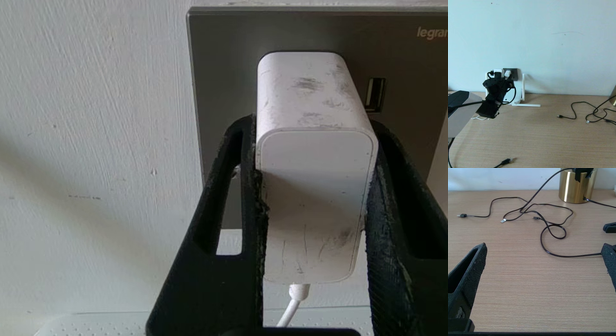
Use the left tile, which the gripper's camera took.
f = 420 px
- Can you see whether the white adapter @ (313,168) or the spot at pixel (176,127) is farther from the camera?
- the spot at pixel (176,127)
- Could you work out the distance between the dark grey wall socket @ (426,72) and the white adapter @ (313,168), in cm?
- 6.3 cm
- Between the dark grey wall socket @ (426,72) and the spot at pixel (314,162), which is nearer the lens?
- the spot at pixel (314,162)
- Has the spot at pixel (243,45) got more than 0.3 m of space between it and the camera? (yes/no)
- no
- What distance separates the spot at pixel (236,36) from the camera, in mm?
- 128 mm
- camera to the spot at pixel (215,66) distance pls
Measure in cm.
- 13.5 cm
